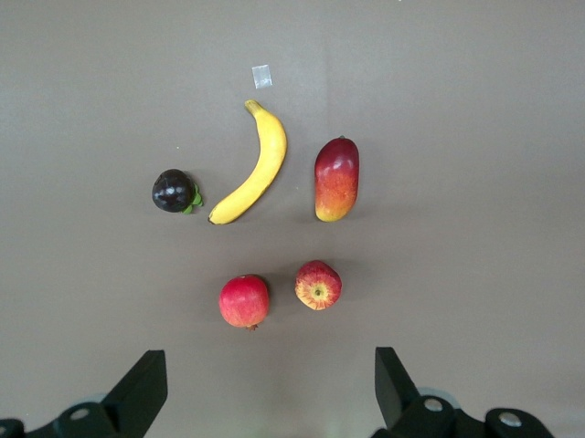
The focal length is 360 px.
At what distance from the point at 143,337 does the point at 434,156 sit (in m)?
0.565

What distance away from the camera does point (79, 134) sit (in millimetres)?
528

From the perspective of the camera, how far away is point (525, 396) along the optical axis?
633 mm

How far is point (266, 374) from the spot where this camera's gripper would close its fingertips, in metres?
0.509

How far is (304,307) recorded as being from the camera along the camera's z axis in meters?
0.594

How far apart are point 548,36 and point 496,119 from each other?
124mm

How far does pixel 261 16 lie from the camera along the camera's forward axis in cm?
48.8

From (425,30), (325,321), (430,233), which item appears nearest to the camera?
(425,30)

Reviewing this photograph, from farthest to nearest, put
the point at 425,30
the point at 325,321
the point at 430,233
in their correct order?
the point at 325,321, the point at 430,233, the point at 425,30

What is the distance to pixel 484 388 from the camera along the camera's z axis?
629mm

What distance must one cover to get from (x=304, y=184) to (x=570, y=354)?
21.68 inches

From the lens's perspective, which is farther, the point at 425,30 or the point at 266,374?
the point at 266,374

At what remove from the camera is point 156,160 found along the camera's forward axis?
1.760 feet

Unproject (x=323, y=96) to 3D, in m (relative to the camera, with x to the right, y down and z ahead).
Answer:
(0.040, -0.184, 0.512)

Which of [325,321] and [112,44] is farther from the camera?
[325,321]

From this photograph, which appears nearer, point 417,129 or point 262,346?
point 417,129

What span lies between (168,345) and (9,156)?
390 millimetres

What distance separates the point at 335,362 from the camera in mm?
620

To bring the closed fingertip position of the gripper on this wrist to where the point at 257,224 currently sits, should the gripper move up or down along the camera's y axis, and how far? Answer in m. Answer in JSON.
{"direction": "up", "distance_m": 0.061}

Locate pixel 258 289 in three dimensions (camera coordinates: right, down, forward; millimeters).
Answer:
(-56, 101, 538)

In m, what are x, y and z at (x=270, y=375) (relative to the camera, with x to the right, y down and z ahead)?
(-0.045, 0.272, 0.628)

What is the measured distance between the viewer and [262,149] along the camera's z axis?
50.2 cm

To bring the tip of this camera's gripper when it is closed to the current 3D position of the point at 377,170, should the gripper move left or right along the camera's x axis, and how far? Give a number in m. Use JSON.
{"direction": "right", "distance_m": 0.136}

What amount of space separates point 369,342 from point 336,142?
0.347 m

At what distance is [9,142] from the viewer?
0.532m

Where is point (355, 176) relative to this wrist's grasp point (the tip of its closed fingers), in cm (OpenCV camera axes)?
(9.3, -12.6, 32.6)

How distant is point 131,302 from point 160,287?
0.059 m
